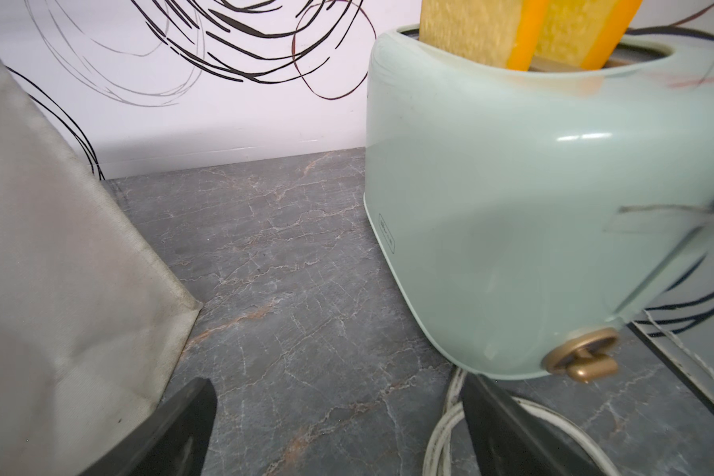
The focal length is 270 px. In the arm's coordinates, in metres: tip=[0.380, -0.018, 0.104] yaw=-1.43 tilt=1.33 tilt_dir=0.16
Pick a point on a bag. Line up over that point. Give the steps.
Bag: at (47, 246)
Where the gripper would land: (350, 461)
Gap right in the image ~ -0.140 m
Gap up in the image ~ 0.053 m
Image right, in the arm's axes = (cos(yaw), sin(yaw)) = (cos(-1.43), sin(-1.43)) = (0.140, -0.990)
Image up, in the arm's axes = (-sin(yaw), cos(yaw)) = (0.990, 0.140)
Move = gap right * image right + gap up * image up = -0.140 * (0.140, -0.990) + 0.053 * (0.990, 0.140) = (0.033, 0.146) m
Goal = tip + move = (0.380, -0.018) + (0.033, 0.146) = (0.413, 0.128) m
Distance to move = sqrt(0.033**2 + 0.146**2) = 0.150 m
Already lined up (within 0.02 m)? 0.150 >= 0.02, so no
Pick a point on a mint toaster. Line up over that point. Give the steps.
Mint toaster: at (522, 205)
Where the gripper would land: (350, 461)
Gap right in the image ~ 0.073 m
Gap up in the image ~ 0.046 m
Image right, in the arm's axes = (cos(yaw), sin(yaw)) = (cos(-1.43), sin(-1.43)) = (0.140, -0.990)
Image up, in the arm's axes = (-sin(yaw), cos(yaw)) = (0.990, 0.140)
Move = gap right * image right + gap up * image up = 0.073 * (0.140, -0.990) + 0.046 * (0.990, 0.140) = (0.056, -0.066) m
Goal = tip + move = (0.380, -0.018) + (0.056, -0.066) = (0.436, -0.084) m
Distance to move = sqrt(0.056**2 + (-0.066)**2) = 0.087 m
Already lined up (within 0.02 m)? 0.087 >= 0.02, so no
